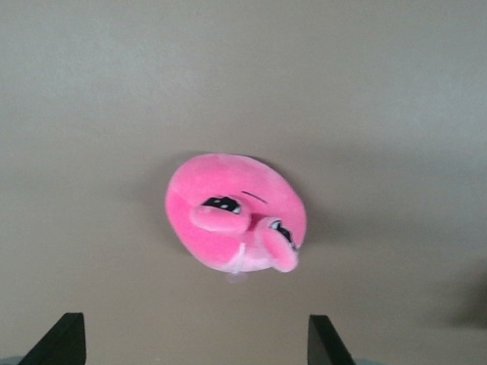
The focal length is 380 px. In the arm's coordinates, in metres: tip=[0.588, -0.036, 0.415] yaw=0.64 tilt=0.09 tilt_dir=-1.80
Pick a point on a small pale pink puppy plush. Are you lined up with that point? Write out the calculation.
Small pale pink puppy plush: at (234, 211)
Spot straight below the gripper: (227, 224)
Offset right in the picture ≈ 0.007 m
Offset up in the picture ≈ 0.011 m
Picture right, in the arm's axes = (cos(yaw), sin(yaw)) = (cos(0.64), sin(0.64)) = (0.802, 0.597)
Picture up, in the arm's axes = (-sin(yaw), cos(yaw)) = (-0.597, 0.802)
Move = offset right * picture right + offset up * picture up = 0.007 * (0.802, 0.597) + 0.011 * (-0.597, 0.802) = (-0.001, 0.013) m
Goal = tip + move = (0.588, -0.036) + (-0.001, 0.013) = (0.587, -0.023) m
Distance to move = sqrt((-0.001)^2 + 0.013^2) = 0.013 m
Lined up (within 0.02 m)? 0.013 < 0.02, so yes
